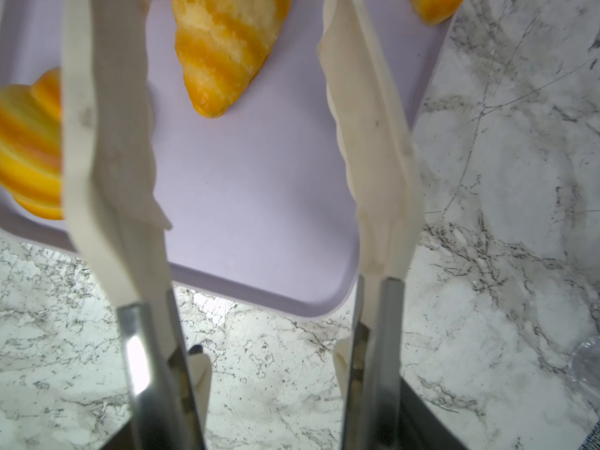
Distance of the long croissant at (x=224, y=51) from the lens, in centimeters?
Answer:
Roughly 14.0 centimeters from the viewpoint.
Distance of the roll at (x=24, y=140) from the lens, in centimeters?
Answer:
Roughly 11.5 centimeters from the viewpoint.
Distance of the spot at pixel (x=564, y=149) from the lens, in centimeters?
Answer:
Roughly 24.5 centimeters from the viewpoint.
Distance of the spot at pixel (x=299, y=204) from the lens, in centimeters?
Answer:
Roughly 19.9 centimeters from the viewpoint.
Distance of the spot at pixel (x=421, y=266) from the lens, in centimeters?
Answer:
Roughly 23.7 centimeters from the viewpoint.
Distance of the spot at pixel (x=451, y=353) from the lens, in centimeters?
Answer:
Roughly 26.3 centimeters from the viewpoint.
